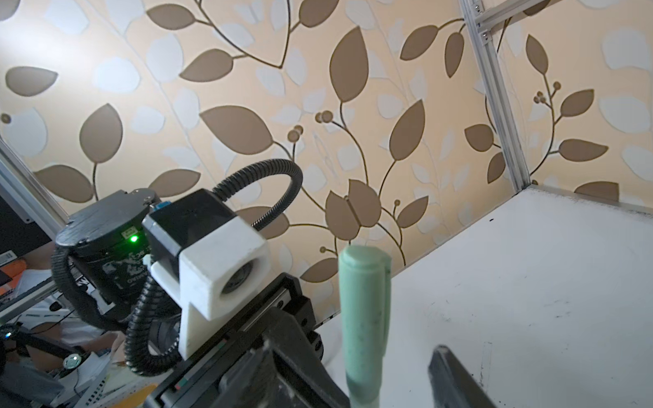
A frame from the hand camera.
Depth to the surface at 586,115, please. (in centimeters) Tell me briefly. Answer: The surface at 586,115 appears at a camera distance of 53.5 centimeters.
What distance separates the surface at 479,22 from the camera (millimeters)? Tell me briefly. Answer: Along the camera's viewing axis, the surface at 479,22 is 657 millimeters out.
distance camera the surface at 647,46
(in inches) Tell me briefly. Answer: Looking through the camera, the surface at 647,46 is about 15.7 inches away.
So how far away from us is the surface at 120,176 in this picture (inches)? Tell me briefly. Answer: The surface at 120,176 is at a depth of 25.9 inches.
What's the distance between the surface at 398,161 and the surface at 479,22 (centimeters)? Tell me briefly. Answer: Taking depth into account, the surface at 398,161 and the surface at 479,22 are 36.9 centimeters apart.
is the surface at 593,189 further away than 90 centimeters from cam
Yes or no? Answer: No.
